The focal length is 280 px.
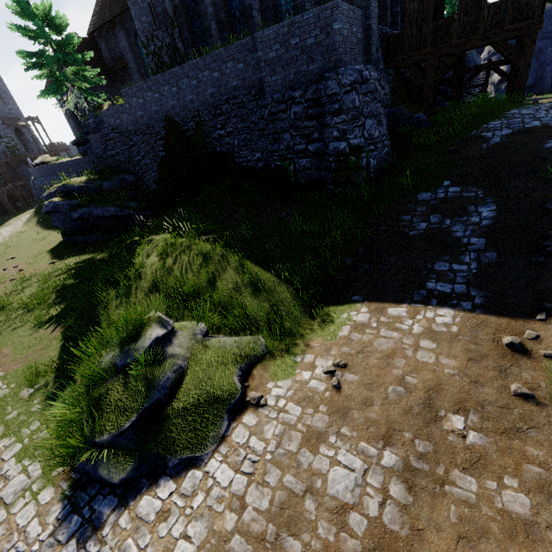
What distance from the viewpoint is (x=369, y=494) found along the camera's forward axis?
4043mm

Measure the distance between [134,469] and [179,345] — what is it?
2552mm

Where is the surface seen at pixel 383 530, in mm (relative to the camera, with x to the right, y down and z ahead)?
(1451, 3433, 3730)

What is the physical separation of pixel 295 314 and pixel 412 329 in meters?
3.04

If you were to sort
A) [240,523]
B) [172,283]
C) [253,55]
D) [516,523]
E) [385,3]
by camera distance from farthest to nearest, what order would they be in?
1. [385,3]
2. [253,55]
3. [172,283]
4. [240,523]
5. [516,523]

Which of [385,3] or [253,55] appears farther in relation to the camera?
[385,3]

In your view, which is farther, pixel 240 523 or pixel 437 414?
pixel 437 414

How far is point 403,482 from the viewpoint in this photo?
406cm

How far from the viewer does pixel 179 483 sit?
4.81m

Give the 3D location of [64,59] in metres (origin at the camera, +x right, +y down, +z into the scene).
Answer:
(-14.32, -14.67, 18.67)

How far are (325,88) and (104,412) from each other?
12354mm

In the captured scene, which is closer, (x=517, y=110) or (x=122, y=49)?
(x=517, y=110)

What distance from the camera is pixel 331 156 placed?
442 inches

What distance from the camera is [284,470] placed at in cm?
459

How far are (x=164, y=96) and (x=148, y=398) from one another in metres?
16.1

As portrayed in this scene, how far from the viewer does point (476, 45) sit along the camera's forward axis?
41.7 ft

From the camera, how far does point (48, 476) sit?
5.38m

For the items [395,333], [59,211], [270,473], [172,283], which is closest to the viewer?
[270,473]

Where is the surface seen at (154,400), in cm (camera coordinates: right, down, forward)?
(-242, 249, 552)

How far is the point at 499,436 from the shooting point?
4227mm

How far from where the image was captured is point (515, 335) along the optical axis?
543 cm

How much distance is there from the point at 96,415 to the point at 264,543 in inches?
153

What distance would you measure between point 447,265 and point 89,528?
356 inches
